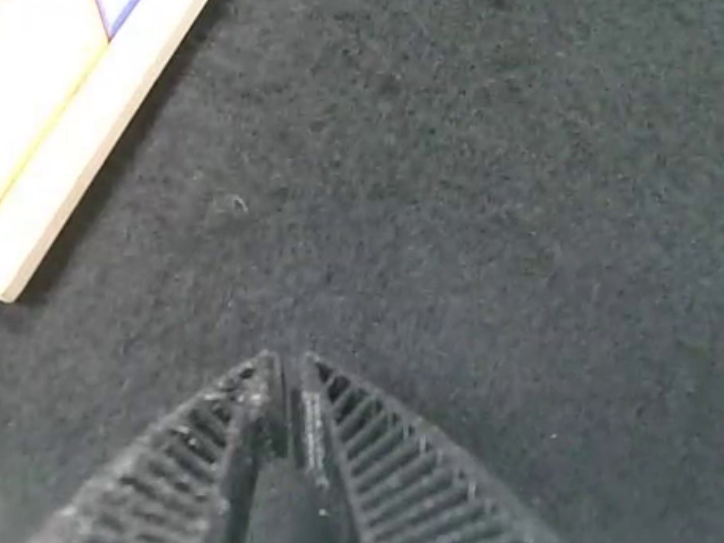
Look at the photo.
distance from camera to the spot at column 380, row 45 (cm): 18.3
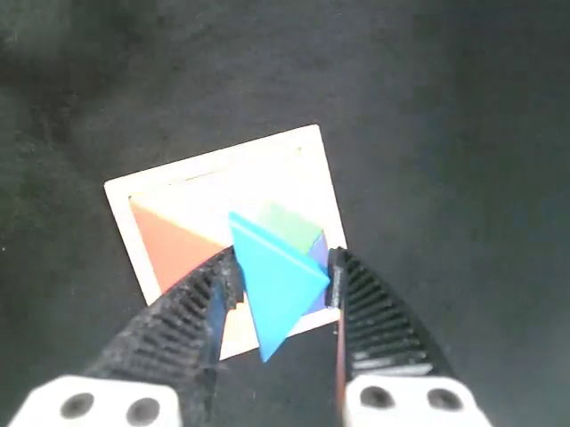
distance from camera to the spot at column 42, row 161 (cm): 21.8
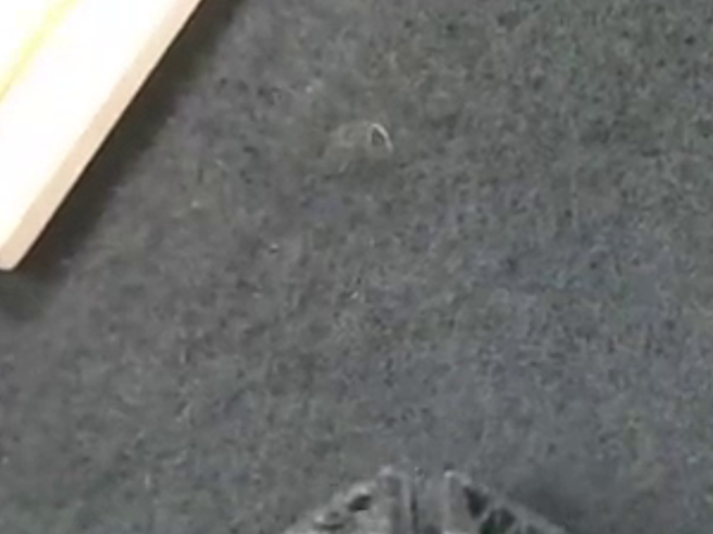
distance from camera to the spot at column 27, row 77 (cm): 14.9
